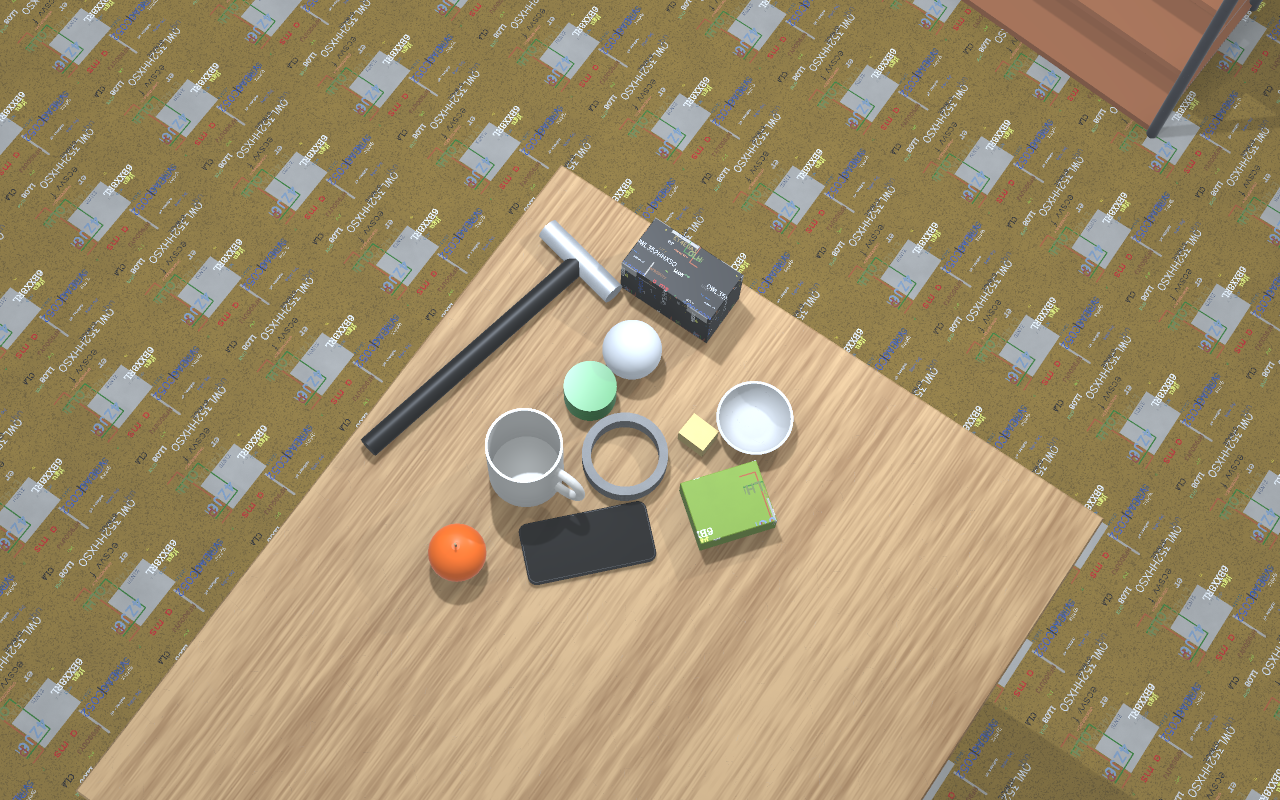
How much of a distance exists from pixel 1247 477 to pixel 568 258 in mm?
1238

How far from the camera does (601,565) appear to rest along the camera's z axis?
2330 millimetres

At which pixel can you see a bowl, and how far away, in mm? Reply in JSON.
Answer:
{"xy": [754, 417], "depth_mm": 2391}

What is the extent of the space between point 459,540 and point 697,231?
1.071 m

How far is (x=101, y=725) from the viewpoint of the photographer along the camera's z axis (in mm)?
2980

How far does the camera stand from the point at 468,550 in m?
2.282

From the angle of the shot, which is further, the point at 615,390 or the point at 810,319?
the point at 810,319

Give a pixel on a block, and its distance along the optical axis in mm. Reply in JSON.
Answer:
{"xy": [698, 435], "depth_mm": 2362}

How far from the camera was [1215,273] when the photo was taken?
3235 millimetres

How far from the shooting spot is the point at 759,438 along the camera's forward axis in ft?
7.821

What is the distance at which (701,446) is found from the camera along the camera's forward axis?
2.358 metres

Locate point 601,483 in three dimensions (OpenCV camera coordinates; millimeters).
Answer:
(-42, 92, 2342)

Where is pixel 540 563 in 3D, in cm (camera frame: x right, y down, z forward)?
(-10.9, 17.9, 232.9)

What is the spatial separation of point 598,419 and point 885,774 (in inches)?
19.74

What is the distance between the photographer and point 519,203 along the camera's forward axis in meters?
3.241

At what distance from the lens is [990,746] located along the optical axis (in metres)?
3.004

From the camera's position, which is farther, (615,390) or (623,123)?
(623,123)

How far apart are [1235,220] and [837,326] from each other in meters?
0.642
